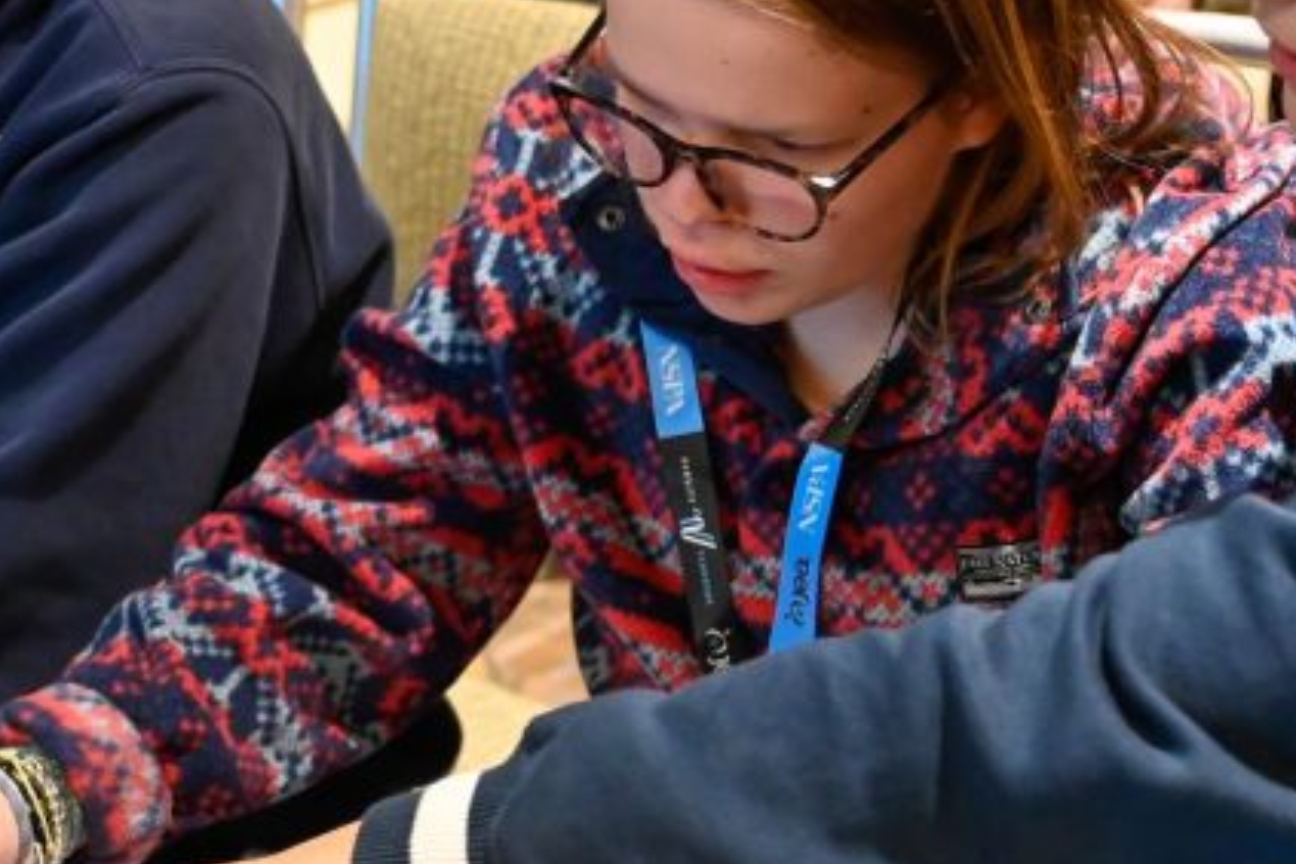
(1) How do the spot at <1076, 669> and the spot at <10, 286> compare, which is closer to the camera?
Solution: the spot at <1076, 669>
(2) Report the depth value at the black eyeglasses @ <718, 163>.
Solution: 5.3 feet
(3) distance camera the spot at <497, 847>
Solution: 5.0 feet
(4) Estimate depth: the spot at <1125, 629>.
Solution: 4.8 feet
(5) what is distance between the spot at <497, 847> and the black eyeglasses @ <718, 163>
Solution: 0.8 feet
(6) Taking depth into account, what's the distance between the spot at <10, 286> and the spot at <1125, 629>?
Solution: 1.8 feet
